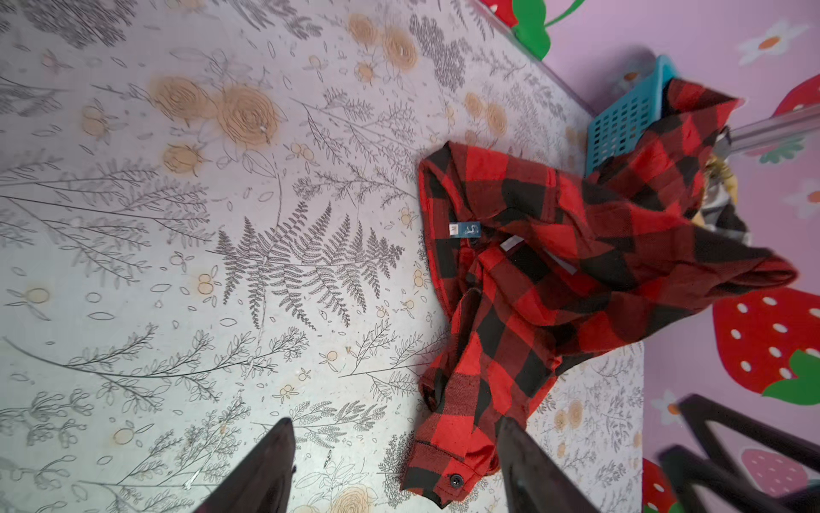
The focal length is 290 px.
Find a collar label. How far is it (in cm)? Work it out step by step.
Position in the image: (464, 230)
Opposite edges: (449, 230), (481, 230)
Apparent size = 481 − 449 = 32 px
True size ≈ 3.5 cm
Distance = focal length × true size / apparent size = 290 × 3.5 / 32 = 31.7 cm
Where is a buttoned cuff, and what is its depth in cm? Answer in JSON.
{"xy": [443, 470], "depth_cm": 24.7}
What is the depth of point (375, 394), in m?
0.261
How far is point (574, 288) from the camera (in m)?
0.288
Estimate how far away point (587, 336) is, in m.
0.269
